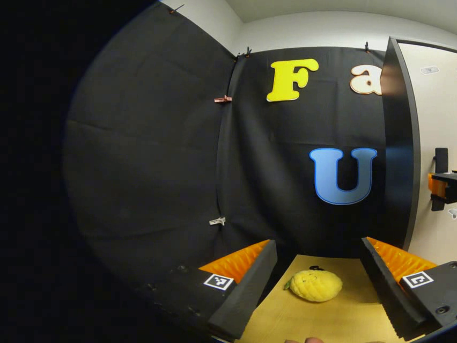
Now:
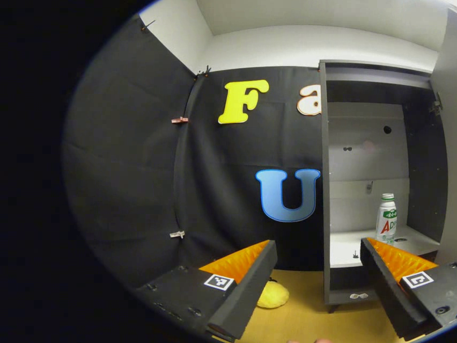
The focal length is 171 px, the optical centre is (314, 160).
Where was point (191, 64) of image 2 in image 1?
[229, 46]
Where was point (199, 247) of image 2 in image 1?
[241, 236]
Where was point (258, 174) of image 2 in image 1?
[312, 153]
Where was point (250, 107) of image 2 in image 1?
[301, 84]
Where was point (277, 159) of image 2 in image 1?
[332, 138]
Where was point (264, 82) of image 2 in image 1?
[313, 61]
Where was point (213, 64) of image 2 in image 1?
[253, 46]
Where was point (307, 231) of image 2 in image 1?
[361, 214]
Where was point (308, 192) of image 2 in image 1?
[364, 172]
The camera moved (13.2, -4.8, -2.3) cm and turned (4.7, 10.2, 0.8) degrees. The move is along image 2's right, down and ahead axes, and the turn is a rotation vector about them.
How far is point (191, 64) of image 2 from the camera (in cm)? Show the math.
Same point in image 1: (229, 46)
Lens distortion: too large to triangulate
Depth ≈ 89.9 cm
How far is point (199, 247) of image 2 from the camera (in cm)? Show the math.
Same point in image 1: (241, 236)
Lens distortion: too large to triangulate
Depth ≈ 72.1 cm
